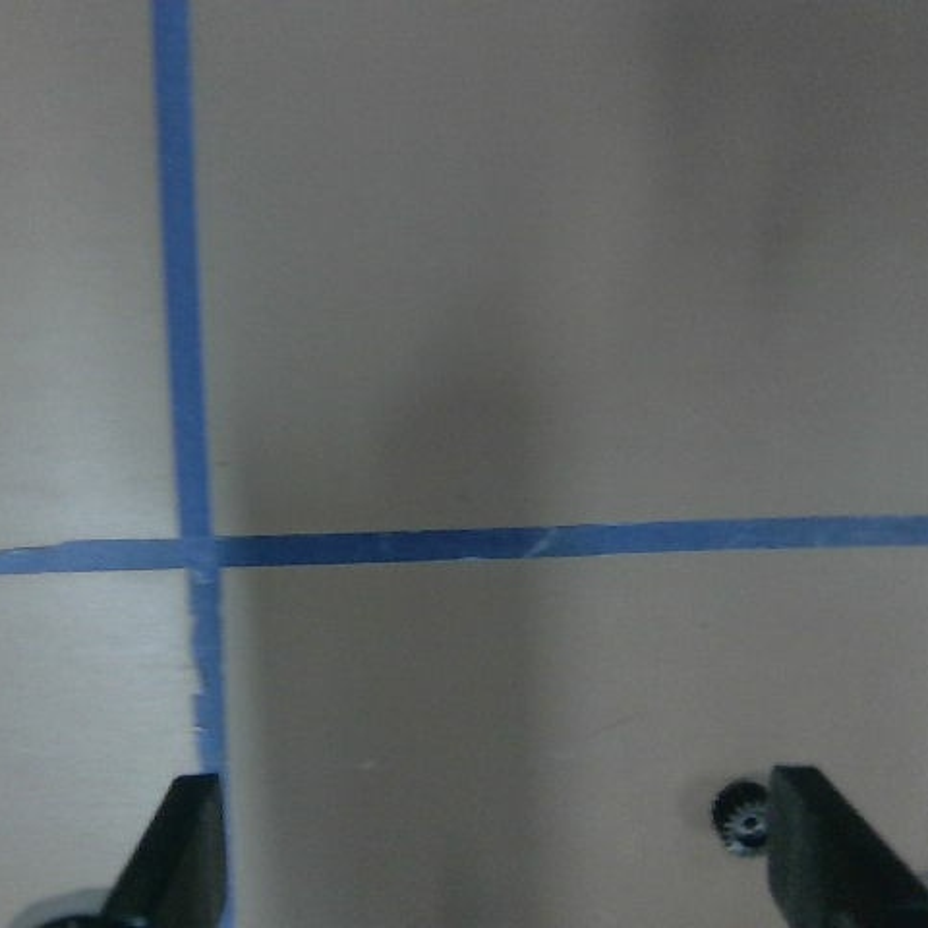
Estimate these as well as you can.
fingertip-to-small black toothed bearing gear displacement:
Right: 9.2 cm, down: 7.1 cm, forward: 13.1 cm.
